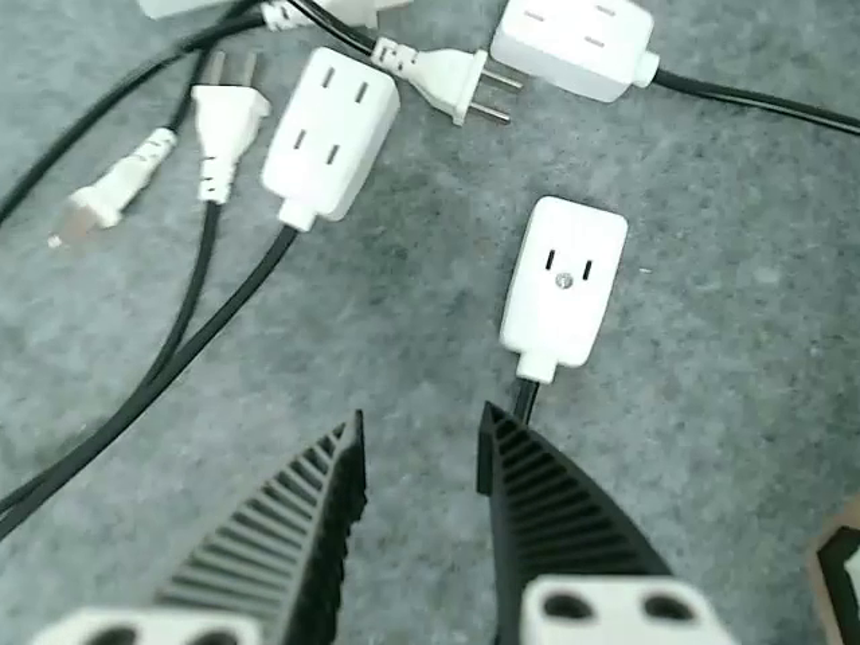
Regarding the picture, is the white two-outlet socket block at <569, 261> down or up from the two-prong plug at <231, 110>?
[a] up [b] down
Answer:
[b] down
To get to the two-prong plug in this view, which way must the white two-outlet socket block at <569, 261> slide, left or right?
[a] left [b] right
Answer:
[a] left
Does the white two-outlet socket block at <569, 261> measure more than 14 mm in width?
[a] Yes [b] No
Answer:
[a] Yes
